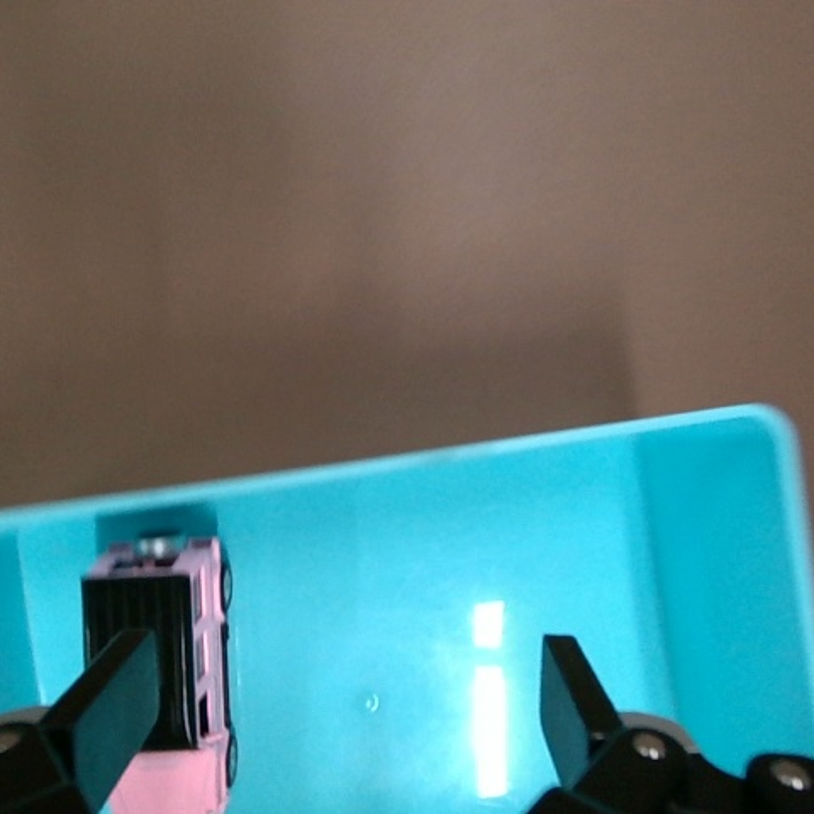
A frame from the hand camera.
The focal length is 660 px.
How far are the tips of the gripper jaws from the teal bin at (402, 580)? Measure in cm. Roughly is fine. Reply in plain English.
Looks like 15 centimeters.

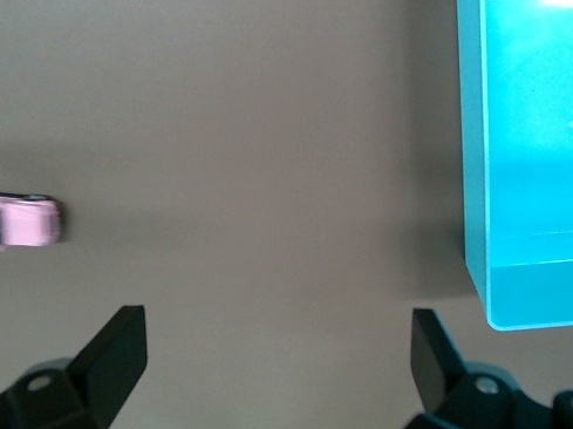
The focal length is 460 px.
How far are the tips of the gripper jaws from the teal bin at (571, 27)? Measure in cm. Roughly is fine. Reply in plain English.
Looks like 43 centimeters.

